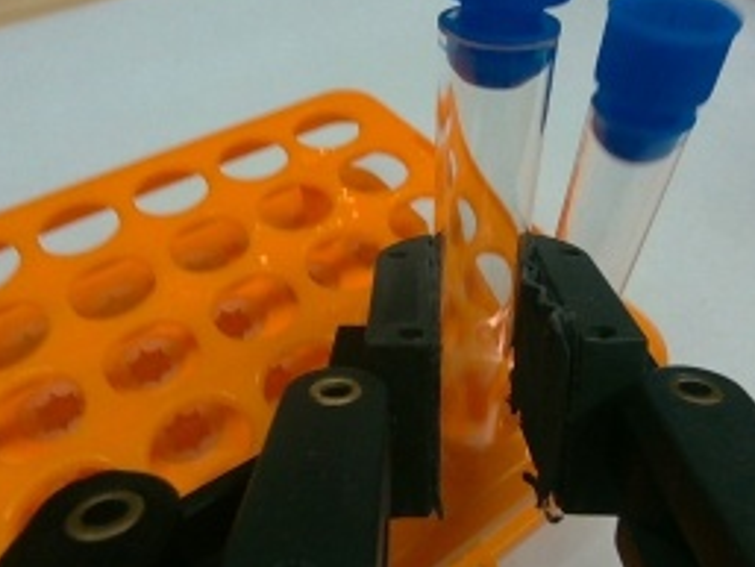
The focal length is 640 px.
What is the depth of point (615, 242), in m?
0.088
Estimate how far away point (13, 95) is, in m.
0.268
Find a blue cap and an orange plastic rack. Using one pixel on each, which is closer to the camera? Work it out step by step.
Blue cap: pixel (671, 30), depth: about 7.7 cm
Orange plastic rack: pixel (80, 339), depth: about 12.7 cm
Depths: 7.7 < 12.7
Closer to the camera: blue cap
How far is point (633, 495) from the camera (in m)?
0.076
